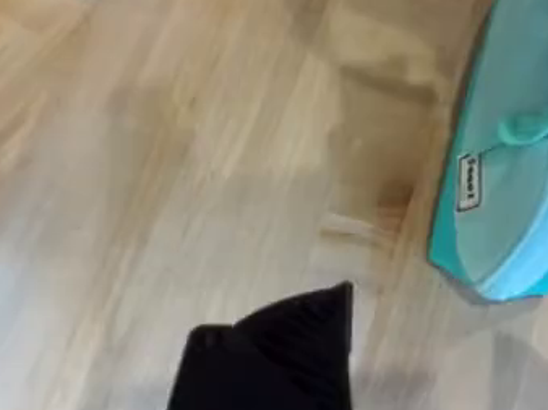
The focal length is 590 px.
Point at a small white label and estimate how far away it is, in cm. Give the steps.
Position in the image: (470, 169)
Endpoints: (470, 154), (470, 209)
Size in the image = 209 - 154 = 55 px
Physical size ~ 3.1 cm
Distance from the camera = focal length * physical size / size in the image = 590 * 3.1 / 55 = 33.3 cm
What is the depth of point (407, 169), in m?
0.363
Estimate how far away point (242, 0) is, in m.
0.382
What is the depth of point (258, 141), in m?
0.360
